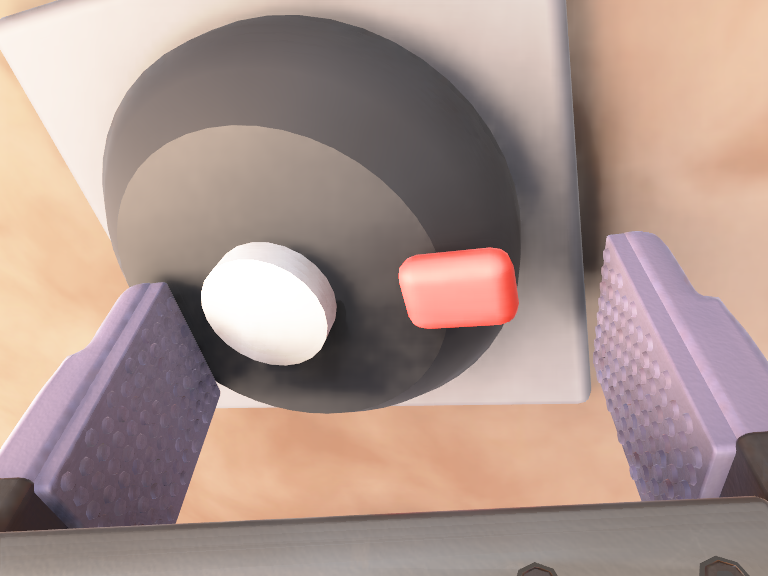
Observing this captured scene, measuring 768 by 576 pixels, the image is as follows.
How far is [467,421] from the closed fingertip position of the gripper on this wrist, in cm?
7.2

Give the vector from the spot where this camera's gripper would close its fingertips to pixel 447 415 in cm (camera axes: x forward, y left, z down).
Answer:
(5.6, -2.0, 3.4)

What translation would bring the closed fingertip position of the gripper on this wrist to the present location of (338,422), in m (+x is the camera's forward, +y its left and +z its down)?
(0.071, 0.017, 0.040)

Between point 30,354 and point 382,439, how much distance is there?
0.14m

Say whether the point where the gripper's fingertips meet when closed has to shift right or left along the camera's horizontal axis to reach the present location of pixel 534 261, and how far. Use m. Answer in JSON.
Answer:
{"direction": "right", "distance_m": 0.035}

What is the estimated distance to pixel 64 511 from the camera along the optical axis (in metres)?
0.09

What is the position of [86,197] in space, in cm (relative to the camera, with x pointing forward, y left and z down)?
(15.4, 8.2, -2.5)

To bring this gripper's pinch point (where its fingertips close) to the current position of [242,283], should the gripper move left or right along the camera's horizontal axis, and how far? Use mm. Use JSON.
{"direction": "left", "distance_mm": 29}

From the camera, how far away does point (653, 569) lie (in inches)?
2.21

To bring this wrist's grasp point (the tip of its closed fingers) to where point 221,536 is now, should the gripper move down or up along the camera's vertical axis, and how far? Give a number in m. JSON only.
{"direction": "down", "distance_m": 0.021}

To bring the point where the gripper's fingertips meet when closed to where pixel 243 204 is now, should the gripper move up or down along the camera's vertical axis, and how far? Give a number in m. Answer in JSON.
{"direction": "up", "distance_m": 0.025}

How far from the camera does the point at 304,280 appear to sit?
0.11m

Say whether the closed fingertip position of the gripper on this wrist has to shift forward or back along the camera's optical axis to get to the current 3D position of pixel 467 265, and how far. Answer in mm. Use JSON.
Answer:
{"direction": "back", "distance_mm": 30}

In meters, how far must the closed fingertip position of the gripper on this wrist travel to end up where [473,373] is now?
0.04

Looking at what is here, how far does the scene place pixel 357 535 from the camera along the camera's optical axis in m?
0.06

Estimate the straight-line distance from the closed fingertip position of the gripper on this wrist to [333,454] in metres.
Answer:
0.10

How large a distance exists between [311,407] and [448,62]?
88 mm

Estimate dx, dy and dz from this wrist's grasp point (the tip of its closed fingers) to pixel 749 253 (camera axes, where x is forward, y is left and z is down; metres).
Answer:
(0.002, -0.086, -0.016)

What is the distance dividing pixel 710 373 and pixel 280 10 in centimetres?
10.3

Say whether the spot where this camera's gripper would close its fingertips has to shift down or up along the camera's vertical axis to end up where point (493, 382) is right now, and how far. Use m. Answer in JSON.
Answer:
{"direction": "down", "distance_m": 0.019}
